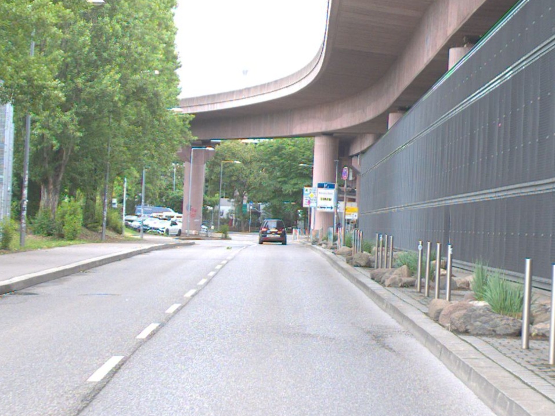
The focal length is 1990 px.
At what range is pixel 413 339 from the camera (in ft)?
76.0

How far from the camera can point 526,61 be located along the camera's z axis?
43.9 metres

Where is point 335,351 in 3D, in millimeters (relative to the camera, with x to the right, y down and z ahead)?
(617, 1513, 21122)

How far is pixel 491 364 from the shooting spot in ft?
58.5

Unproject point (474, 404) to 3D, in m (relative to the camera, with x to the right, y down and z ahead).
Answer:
(1.58, 1.57, 15.90)

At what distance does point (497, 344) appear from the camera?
66.2 feet

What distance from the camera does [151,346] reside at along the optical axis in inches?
861

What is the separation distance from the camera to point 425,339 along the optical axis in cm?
2316

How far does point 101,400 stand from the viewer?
1577cm

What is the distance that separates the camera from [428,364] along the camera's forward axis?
19.9 metres

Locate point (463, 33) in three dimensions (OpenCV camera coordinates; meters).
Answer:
(6.73, -6.25, 71.89)

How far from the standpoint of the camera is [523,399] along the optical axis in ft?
48.1
